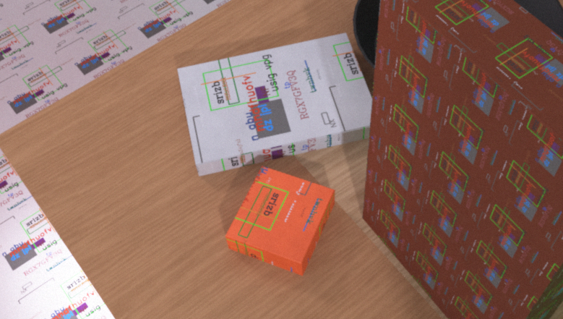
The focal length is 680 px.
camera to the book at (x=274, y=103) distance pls 75 centimeters
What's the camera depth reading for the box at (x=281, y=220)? 66 centimeters
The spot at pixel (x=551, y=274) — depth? 43 centimeters
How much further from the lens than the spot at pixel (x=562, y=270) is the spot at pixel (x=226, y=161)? 28 centimeters
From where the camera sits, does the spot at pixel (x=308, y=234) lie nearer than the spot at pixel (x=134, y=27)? Yes
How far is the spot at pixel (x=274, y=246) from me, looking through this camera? 65 centimeters
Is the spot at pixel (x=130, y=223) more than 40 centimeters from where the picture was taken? Yes
